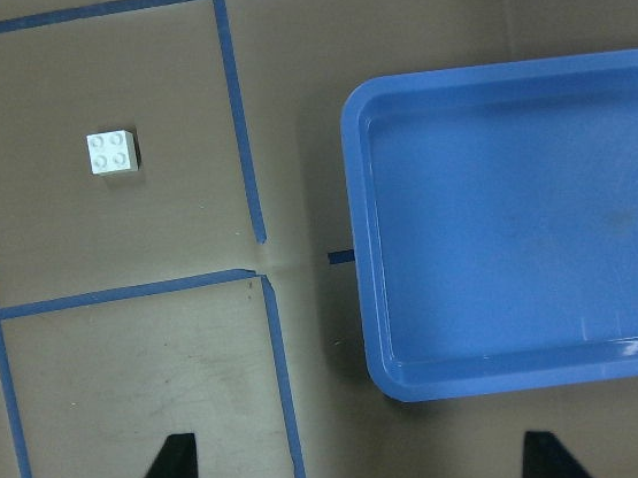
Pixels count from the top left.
fingers to the block at (112, 151) forward along the tool axis (inches): 11
wrist frame vert delta from the gripper's centerline to the block at (112, 151) (inches; count down as positive): -4
the tray at (524, 223) depth estimate (inches): 18
